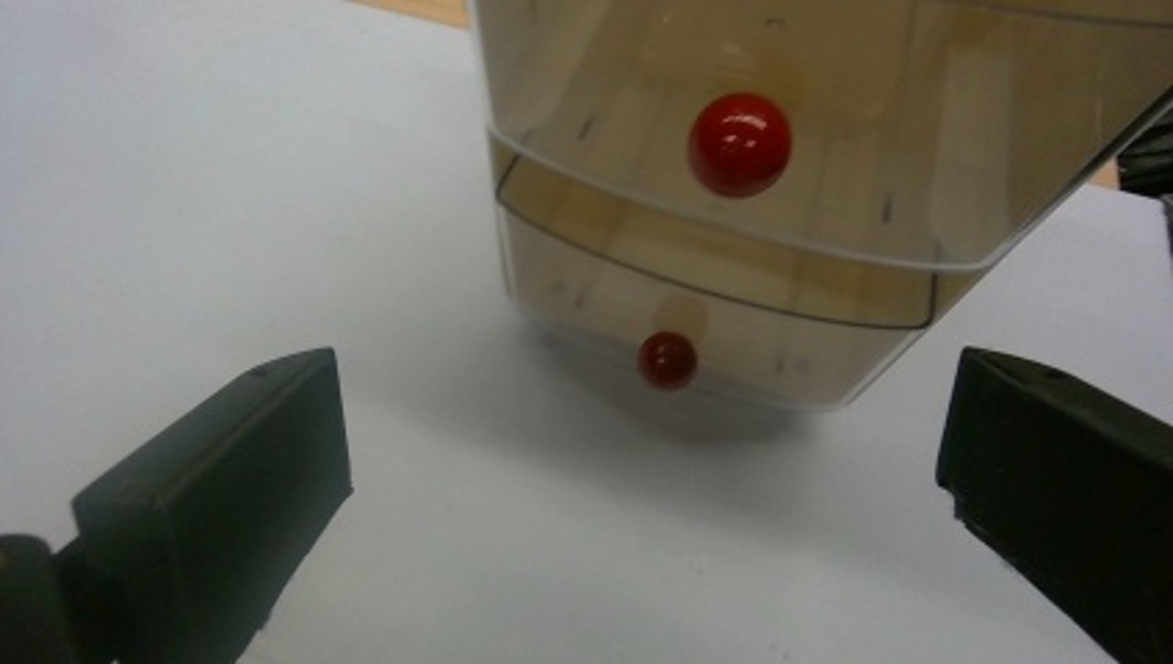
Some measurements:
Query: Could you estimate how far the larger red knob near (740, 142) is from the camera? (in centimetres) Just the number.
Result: 9.9
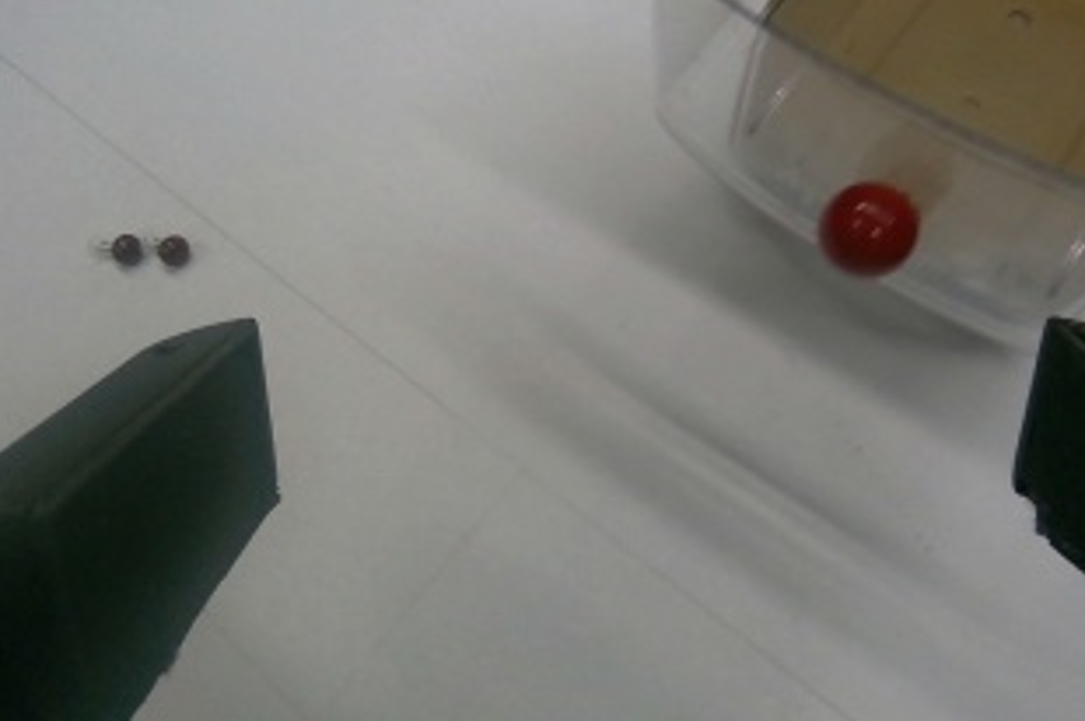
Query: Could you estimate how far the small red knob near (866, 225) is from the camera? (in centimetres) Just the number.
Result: 13.4
